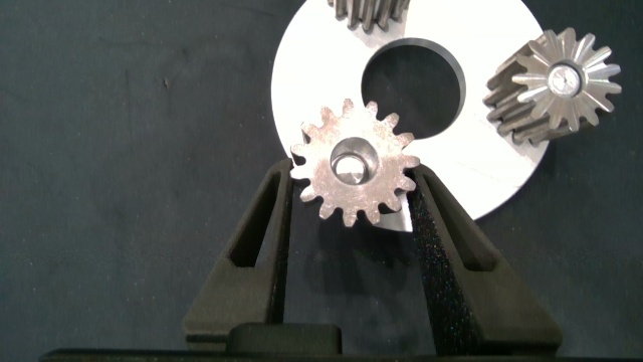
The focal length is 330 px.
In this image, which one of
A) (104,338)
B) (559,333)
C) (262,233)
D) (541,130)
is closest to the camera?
(559,333)

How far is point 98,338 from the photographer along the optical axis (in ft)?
0.54

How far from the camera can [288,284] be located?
0.17 m

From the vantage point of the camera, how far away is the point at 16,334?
0.546 ft

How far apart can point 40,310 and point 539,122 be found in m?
0.26

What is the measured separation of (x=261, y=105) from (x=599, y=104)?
0.494ft

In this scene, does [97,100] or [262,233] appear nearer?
[262,233]

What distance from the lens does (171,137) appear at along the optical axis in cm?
17.2

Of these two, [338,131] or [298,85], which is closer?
[338,131]

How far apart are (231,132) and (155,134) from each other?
0.04 m

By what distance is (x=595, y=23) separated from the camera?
0.17 m

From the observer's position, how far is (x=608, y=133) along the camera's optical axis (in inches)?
6.61

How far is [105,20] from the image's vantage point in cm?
17.8

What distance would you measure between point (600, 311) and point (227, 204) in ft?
0.64

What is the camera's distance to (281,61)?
16.9 centimetres

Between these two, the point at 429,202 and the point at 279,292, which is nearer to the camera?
the point at 279,292

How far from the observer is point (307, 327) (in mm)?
62

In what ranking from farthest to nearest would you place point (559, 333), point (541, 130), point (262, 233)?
point (541, 130) → point (262, 233) → point (559, 333)

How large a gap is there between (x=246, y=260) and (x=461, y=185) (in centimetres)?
11.9

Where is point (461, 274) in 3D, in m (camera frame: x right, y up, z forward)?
(0.033, -0.022, 0.076)

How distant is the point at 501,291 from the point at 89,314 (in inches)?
7.48

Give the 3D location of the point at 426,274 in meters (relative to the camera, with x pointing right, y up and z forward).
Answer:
(0.031, -0.028, 0.097)

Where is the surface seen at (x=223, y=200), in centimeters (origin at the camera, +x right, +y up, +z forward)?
(-5.1, -1.0, 16.9)
